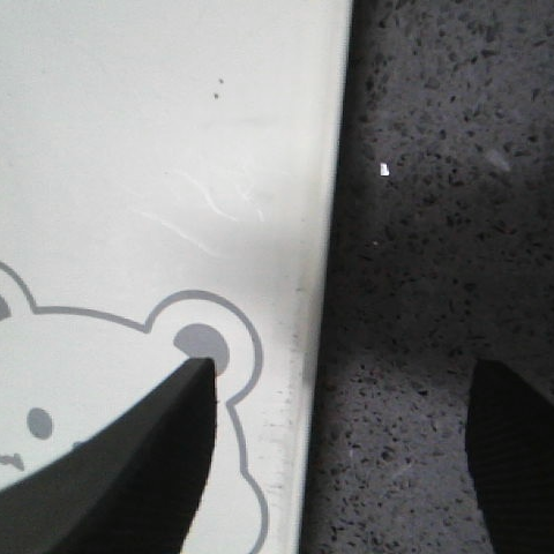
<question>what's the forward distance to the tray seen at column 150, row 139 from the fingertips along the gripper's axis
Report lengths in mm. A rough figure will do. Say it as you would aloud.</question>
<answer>fifty-nine millimetres</answer>
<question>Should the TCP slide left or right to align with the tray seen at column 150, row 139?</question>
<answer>left</answer>
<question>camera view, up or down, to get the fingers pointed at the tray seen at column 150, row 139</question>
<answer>up</answer>
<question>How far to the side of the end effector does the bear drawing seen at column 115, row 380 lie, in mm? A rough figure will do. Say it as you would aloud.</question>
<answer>seventy millimetres to the left</answer>
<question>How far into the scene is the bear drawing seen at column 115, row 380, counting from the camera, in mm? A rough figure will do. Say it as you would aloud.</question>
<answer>one hundred seventy-six millimetres</answer>
